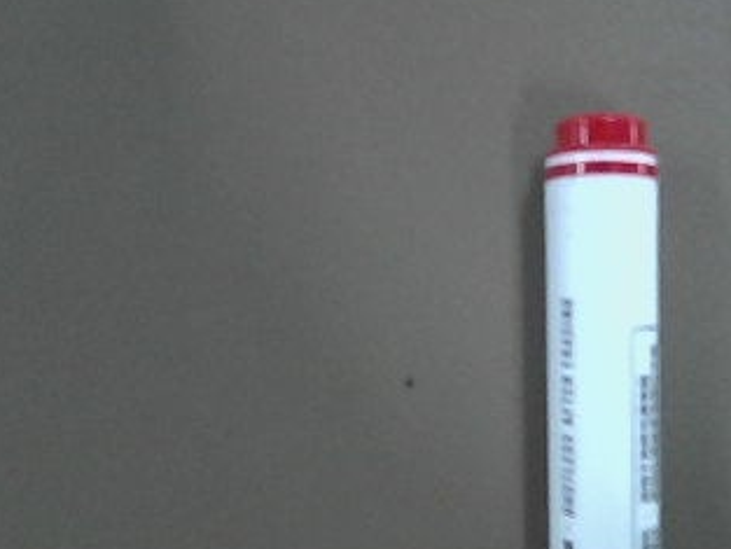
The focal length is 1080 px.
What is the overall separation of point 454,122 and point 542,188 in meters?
0.016

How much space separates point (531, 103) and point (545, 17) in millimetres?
13

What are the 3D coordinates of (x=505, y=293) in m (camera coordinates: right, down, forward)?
(0.020, 0.003, 0.158)

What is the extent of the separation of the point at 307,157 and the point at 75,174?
3.4cm

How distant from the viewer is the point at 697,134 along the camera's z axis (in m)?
0.154

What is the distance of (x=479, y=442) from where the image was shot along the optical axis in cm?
15.7

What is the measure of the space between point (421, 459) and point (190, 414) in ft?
0.114

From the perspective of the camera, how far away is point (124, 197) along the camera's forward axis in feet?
0.547

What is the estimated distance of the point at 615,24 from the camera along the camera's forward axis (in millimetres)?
157

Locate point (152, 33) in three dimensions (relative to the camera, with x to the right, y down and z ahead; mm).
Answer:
(-31, -36, 167)

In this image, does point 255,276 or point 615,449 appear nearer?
point 615,449

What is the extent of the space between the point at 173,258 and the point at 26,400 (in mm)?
30

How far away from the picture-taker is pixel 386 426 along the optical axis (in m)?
0.159

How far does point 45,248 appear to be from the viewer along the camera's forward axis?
0.551 ft

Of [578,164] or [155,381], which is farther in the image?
[155,381]

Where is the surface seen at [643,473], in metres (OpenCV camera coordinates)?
(0.037, 0.026, 0.139)

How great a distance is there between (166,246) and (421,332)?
0.130 feet

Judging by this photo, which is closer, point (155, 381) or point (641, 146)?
point (641, 146)

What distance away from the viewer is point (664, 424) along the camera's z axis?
152 millimetres

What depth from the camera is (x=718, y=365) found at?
0.496 feet

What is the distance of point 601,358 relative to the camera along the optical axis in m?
0.139
